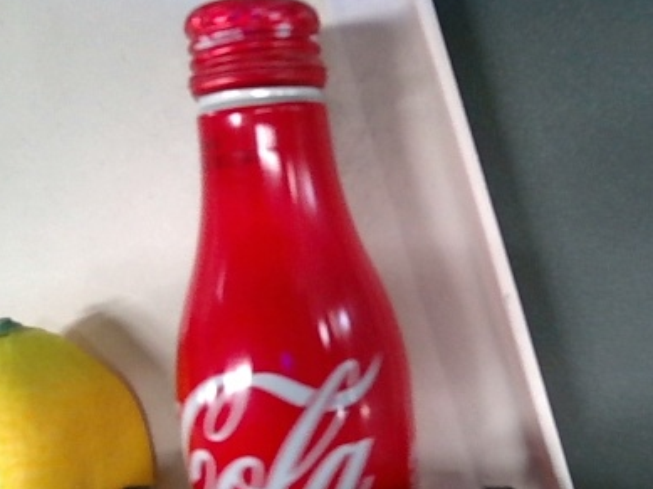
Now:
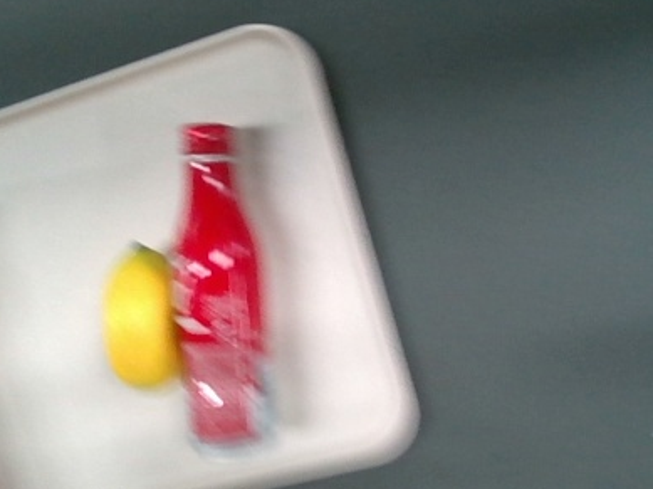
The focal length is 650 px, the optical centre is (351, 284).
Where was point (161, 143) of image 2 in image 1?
[89, 89]
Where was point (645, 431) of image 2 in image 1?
out of view
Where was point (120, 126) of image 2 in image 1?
[5, 57]
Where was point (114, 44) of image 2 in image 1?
out of view
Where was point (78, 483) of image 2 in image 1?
out of view
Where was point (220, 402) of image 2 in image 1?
out of view
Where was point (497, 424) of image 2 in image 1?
out of view
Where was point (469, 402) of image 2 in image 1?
out of view
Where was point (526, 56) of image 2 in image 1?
out of view
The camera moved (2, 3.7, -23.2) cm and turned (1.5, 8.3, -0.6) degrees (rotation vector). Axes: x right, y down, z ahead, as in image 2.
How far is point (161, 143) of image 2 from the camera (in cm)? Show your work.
Match in image 1: (89, 89)
Lens distortion: small
With the camera's turn undone = (89, 89) rotated by (-1.5, -8.3, 0.6) degrees = (-23, 91)
Shift in x = -23 − 161 = -184 px
Pixels from centre = -23 − 351 = -374 px
Depth = (focal length × move right − pixels from centre × move ahead) / shift = (650 × 2 − (-374) × (-23.2)) / (-184) = (1300 − 8676.8) / (-184) = -7376.8 / (-184) = 40.1 cm
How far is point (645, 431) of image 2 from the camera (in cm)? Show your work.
Match in image 1: out of view, so can't triangulate
Estimated depth ≈ 39.1 cm
